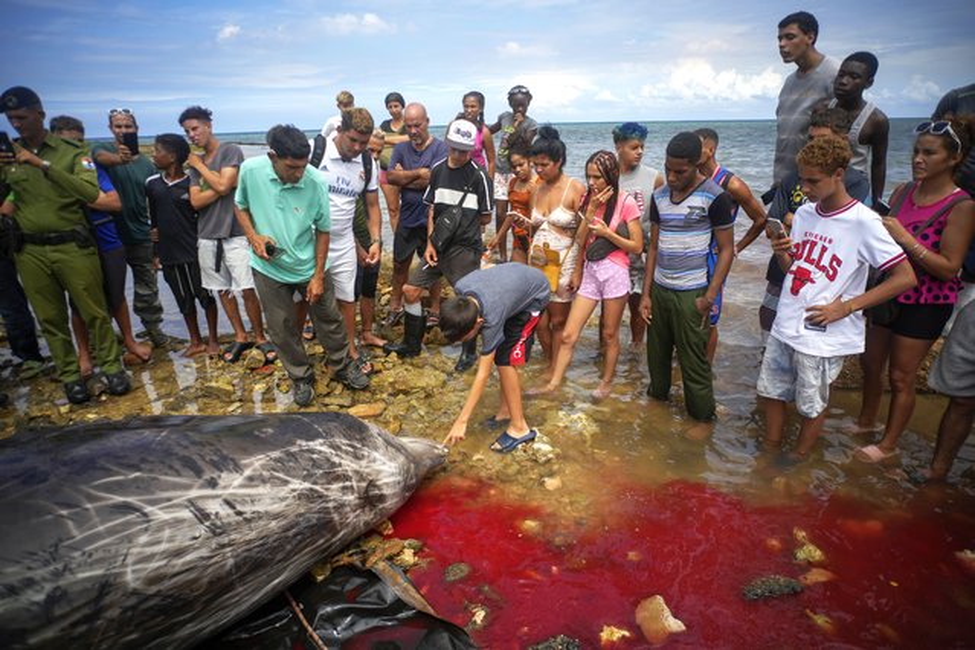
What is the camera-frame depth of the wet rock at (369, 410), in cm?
461.3
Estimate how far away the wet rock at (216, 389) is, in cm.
500.8
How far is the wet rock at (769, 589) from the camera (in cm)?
279.1
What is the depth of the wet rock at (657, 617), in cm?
262.7
